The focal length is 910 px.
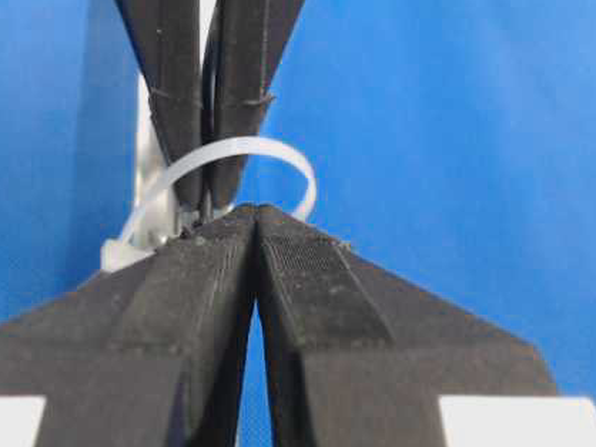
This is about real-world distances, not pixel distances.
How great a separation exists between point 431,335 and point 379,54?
0.902 ft

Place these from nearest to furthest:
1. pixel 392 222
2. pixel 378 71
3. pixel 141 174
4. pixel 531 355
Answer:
1. pixel 531 355
2. pixel 141 174
3. pixel 392 222
4. pixel 378 71

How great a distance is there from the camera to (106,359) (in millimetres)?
75

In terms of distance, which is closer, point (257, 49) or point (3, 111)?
point (257, 49)

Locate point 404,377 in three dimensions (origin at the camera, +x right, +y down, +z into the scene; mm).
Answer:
(8, 12, 73)

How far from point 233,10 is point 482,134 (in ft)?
0.488

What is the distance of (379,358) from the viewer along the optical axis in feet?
0.247

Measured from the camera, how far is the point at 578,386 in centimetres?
27.7

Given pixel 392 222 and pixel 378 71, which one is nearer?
pixel 392 222

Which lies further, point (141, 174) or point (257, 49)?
point (141, 174)

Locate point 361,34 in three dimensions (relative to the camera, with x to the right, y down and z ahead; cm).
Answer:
(2.4, -7.3, 35.0)

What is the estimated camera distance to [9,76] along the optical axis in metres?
0.318

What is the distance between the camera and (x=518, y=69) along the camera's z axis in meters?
0.349

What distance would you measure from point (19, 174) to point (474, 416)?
251 millimetres

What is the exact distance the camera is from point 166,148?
22.1cm

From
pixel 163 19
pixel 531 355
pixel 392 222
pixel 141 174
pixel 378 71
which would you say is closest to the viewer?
pixel 531 355

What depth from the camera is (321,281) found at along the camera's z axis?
0.103m

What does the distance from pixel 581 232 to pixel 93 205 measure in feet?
0.532

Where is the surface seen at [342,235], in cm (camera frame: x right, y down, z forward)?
(1.5, 0.4, 29.7)

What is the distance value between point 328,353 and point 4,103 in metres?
0.263

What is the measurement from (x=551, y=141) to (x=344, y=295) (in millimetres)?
252

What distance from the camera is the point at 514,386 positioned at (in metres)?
0.072

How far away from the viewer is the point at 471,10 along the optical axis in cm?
36.4
